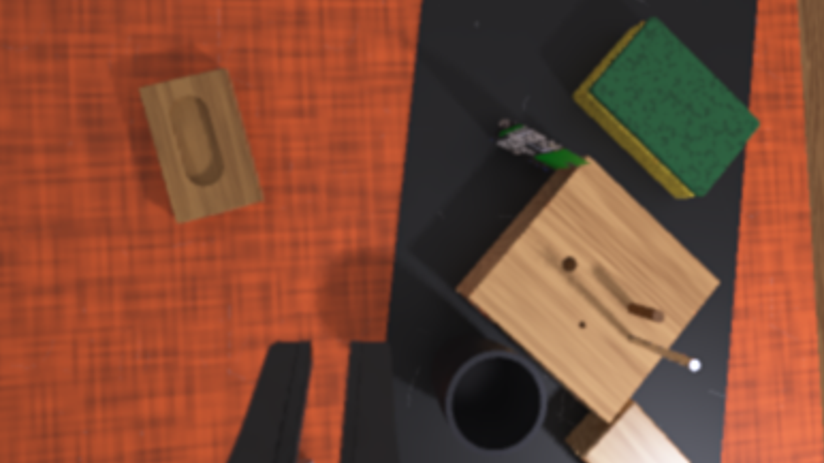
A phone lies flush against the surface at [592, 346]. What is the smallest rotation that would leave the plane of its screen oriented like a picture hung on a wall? 90 degrees
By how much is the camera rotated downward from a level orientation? 80 degrees
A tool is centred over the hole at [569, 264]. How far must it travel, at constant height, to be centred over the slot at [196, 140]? 21.8 cm
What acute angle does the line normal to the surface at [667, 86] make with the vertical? 0 degrees
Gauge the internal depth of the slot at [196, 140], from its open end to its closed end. 0.6 cm
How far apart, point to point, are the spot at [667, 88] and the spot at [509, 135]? 10.3 cm
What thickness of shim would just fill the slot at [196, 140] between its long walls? 2.1 cm
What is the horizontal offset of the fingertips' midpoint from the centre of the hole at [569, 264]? 13.9 cm
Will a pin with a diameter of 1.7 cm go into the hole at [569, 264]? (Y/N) N
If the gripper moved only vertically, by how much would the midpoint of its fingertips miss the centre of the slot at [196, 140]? 9.2 cm
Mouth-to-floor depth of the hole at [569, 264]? 1.8 cm
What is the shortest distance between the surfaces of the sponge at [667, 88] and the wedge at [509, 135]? 3.1 cm
